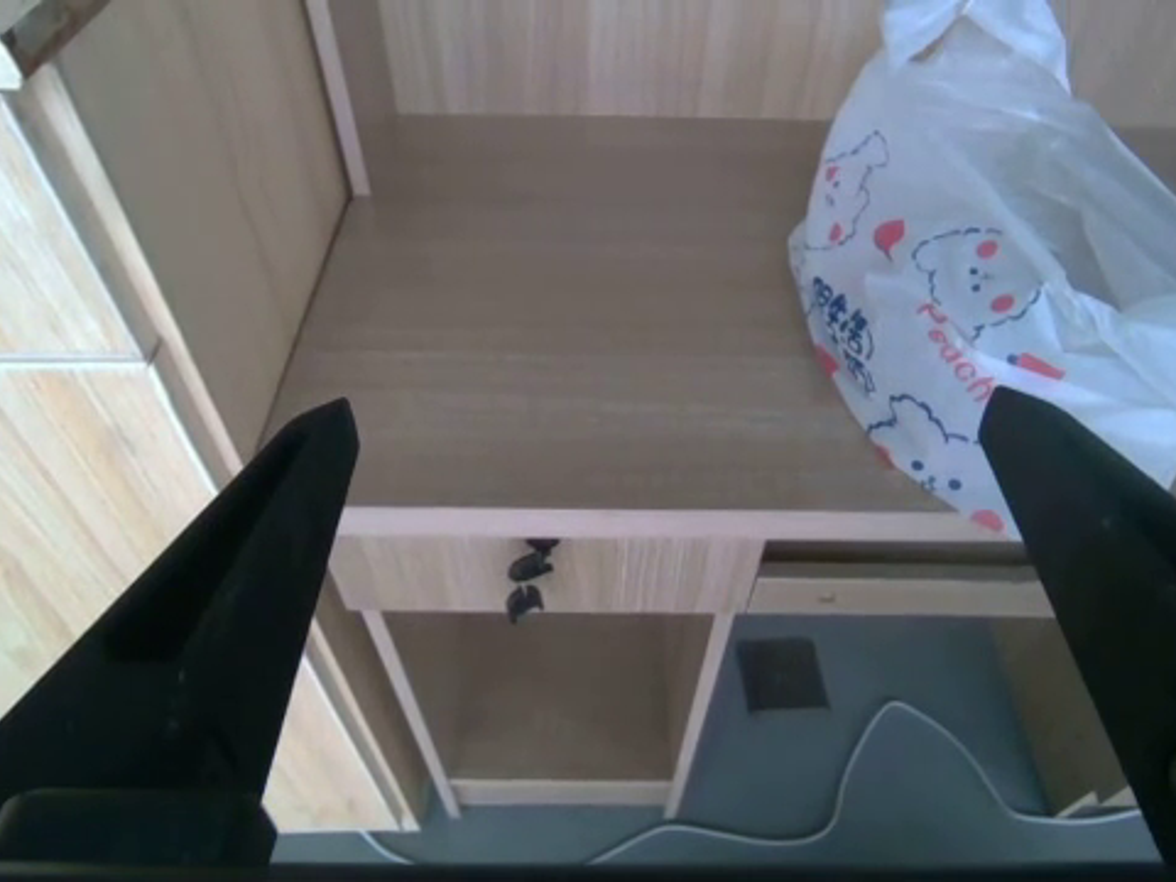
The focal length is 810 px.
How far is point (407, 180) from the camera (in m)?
0.657
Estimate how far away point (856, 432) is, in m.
0.496
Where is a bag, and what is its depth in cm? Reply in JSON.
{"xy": [1008, 265], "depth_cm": 39.4}
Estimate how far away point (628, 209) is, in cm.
63.8
